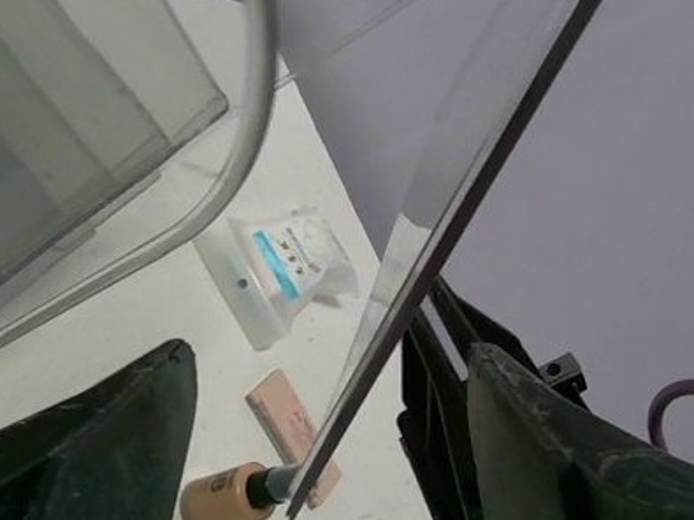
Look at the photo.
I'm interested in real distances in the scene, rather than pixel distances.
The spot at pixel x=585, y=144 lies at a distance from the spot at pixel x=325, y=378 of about 37.2 cm.
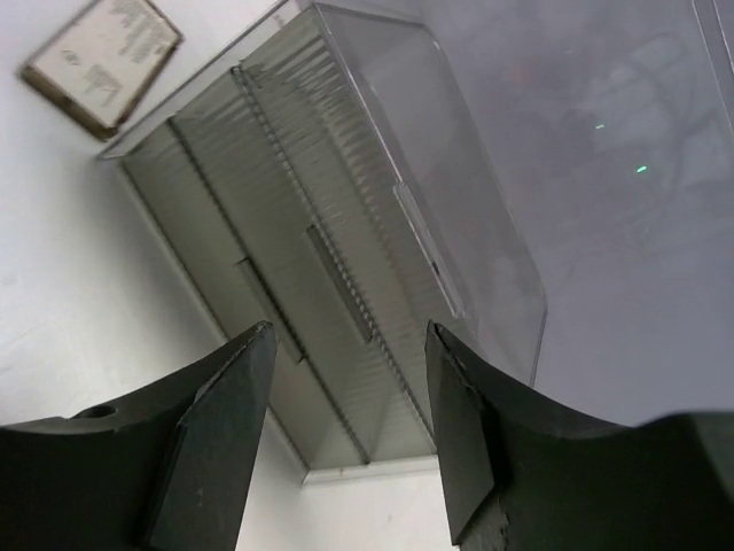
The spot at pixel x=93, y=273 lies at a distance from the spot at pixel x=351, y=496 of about 24.8 cm.
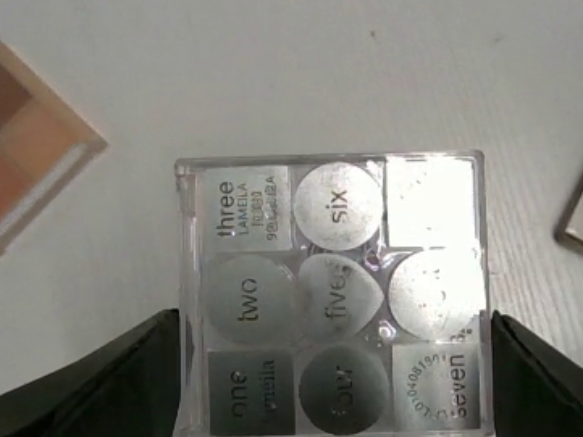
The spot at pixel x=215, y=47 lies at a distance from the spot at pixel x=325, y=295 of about 17.8 cm.
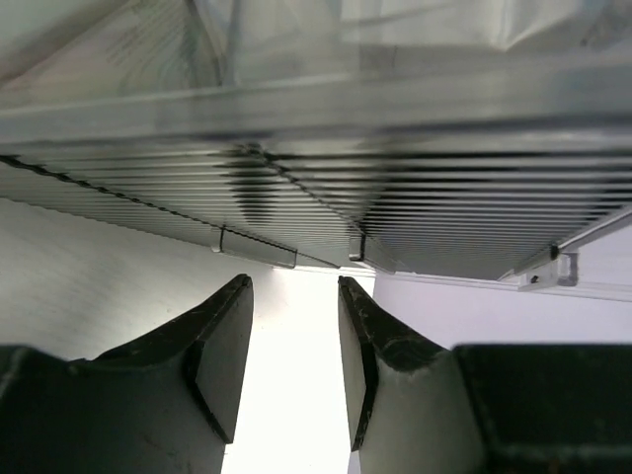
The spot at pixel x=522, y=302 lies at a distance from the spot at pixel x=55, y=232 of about 70.2 cm.
